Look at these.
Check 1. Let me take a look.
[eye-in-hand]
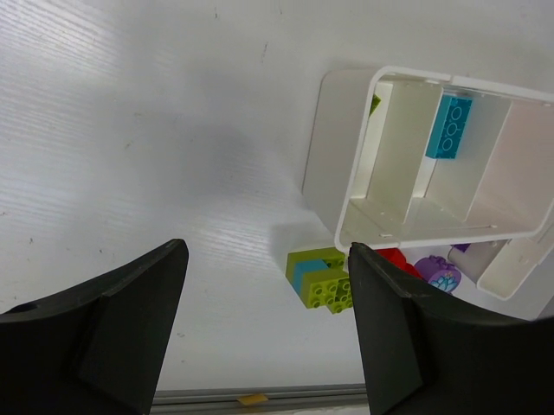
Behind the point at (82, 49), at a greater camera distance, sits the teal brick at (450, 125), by 117 mm.
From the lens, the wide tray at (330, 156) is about 282 mm away.
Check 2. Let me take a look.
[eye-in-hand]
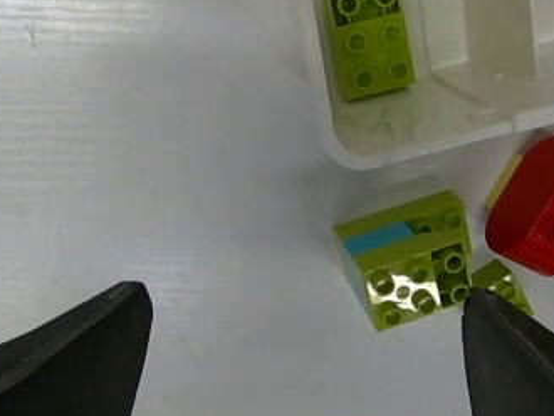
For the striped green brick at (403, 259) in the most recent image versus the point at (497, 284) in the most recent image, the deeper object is the point at (497, 284) in the most recent image.
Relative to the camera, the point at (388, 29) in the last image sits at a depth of 283 mm.
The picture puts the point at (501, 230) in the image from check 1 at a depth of 356 mm.
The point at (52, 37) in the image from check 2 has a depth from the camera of 288 mm.
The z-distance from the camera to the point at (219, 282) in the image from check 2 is 333 mm.
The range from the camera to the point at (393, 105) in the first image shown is 330 mm.
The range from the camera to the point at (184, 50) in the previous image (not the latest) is 256 mm.
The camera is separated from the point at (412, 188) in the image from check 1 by 312 mm.
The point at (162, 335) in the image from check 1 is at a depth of 120 mm.
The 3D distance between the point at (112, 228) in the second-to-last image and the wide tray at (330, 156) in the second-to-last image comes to 196 mm.
